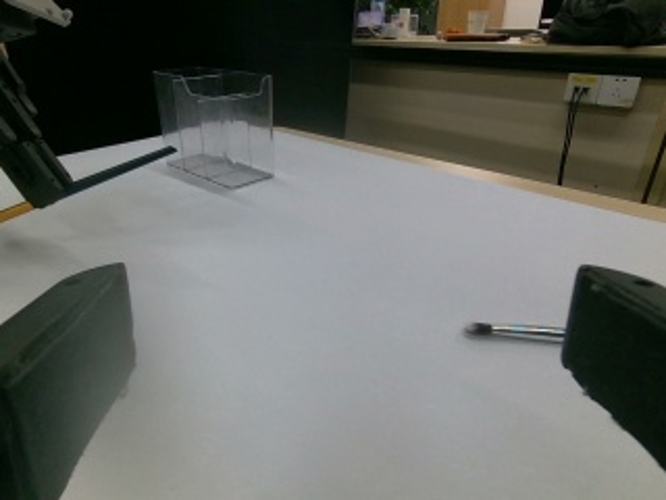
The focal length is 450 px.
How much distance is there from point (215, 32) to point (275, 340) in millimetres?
965

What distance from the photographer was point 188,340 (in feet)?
0.771

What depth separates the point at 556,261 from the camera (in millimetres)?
315

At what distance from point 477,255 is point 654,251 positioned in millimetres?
124

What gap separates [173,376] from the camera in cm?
21.1

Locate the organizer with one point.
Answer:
(213, 123)

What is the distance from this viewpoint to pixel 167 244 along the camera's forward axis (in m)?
0.331

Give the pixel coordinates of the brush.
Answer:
(88, 178)

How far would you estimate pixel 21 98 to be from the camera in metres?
0.296

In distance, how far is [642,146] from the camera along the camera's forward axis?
4.333ft

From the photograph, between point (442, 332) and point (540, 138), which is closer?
point (442, 332)

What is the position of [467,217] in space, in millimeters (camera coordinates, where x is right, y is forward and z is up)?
(109, 379, 26)

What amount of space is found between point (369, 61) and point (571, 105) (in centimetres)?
67.4

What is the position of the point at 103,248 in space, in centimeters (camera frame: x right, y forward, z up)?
(-17.1, 32.5, 0.1)

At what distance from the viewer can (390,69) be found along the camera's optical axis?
5.221ft

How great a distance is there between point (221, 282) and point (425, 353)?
13.5 cm

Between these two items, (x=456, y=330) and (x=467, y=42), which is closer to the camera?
(x=456, y=330)

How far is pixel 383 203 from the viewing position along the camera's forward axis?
0.408 meters

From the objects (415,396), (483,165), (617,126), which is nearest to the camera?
(415,396)
